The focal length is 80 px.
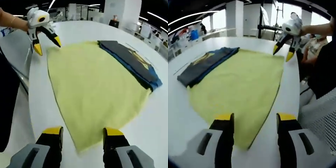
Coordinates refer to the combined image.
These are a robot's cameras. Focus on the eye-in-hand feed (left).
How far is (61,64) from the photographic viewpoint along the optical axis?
8.79 inches

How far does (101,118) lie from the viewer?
0.425 ft

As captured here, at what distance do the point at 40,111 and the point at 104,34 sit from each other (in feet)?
1.964

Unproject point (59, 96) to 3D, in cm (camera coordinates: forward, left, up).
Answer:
(15.7, 5.1, -2.6)

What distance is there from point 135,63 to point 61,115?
300 millimetres

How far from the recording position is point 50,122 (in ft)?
0.404

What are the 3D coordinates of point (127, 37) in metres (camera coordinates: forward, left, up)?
(0.579, -0.412, 0.453)

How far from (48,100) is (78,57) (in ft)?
0.537

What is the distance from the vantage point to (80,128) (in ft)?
0.391

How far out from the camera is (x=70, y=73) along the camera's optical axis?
0.655 feet

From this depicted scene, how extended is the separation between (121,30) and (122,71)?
1.077 meters

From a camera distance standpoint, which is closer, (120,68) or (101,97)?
(101,97)

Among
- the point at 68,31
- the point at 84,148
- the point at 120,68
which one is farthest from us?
the point at 68,31

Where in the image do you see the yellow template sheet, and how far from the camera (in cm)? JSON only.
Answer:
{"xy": [95, 84], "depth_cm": 17.7}

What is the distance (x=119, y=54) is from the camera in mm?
270

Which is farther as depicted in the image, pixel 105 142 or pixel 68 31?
pixel 68 31

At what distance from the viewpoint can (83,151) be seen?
9.4cm

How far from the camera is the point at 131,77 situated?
19.5cm
